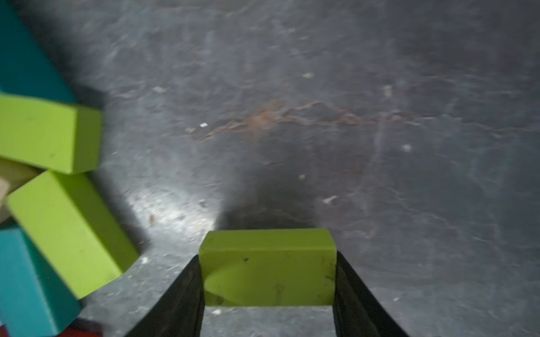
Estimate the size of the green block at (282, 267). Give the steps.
Physical size ≈ 6.0 cm
Opposite edges: (201, 269), (335, 266)
Size in pixels = sqrt((335 - 201)^2 + (269 - 266)^2) = 134 px
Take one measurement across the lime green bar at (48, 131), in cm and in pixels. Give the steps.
Physical size ≈ 3.0 cm
Opposite edges: (43, 168), (53, 101)
Size in pixels = sqrt((53 - 43)^2 + (168 - 101)^2) = 68 px
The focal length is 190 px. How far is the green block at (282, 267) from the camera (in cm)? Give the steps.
Depth = focal length * physical size / size in pixels = 190 * 6.0 / 134 = 8.5 cm
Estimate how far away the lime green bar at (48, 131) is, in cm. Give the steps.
Depth = focal length * physical size / size in pixels = 190 * 3.0 / 68 = 8.4 cm
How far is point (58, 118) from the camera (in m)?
0.09
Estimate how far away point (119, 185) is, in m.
0.10
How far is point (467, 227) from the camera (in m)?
0.10
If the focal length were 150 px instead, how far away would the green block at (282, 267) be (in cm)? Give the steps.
Depth = focal length * physical size / size in pixels = 150 * 6.0 / 134 = 6.7 cm
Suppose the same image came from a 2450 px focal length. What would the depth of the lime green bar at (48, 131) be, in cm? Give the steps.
Depth = focal length * physical size / size in pixels = 2450 * 3.0 / 68 = 108.1 cm
